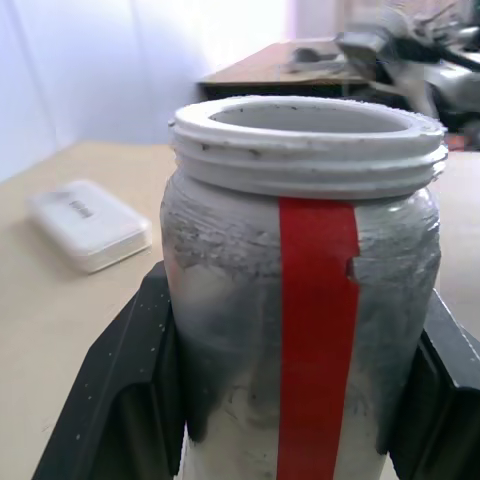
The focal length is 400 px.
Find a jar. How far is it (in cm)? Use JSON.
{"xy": [304, 289], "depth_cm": 5.4}
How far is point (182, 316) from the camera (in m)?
0.063
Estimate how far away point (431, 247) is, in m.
0.059
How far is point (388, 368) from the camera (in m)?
0.060
